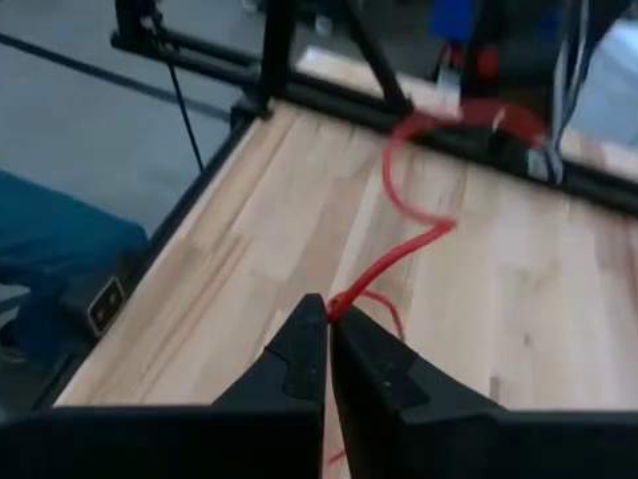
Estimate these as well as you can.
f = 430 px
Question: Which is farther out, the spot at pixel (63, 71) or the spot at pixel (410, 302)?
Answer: the spot at pixel (63, 71)

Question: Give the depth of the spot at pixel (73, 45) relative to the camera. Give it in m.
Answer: 1.923 m

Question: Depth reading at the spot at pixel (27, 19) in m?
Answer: 1.978 m

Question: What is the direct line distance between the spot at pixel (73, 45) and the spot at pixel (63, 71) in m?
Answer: 0.218 m

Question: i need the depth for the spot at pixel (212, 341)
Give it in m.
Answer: 0.404 m

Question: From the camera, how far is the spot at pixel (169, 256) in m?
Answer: 0.454 m

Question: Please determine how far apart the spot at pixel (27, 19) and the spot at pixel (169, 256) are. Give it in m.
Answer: 2.258 m

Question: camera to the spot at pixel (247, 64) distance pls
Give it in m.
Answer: 0.686 m

